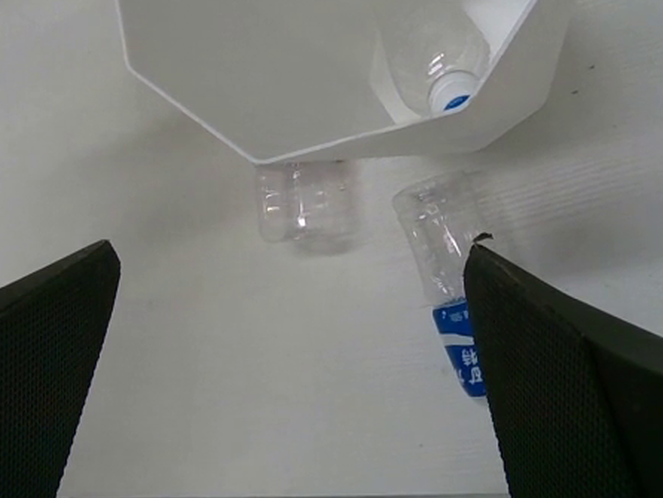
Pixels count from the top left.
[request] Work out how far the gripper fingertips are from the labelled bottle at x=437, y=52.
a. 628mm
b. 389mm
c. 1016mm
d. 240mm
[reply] b. 389mm
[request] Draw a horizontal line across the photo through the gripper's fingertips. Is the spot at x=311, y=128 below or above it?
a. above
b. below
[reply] a. above
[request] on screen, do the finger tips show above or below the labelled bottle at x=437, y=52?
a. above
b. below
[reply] b. below
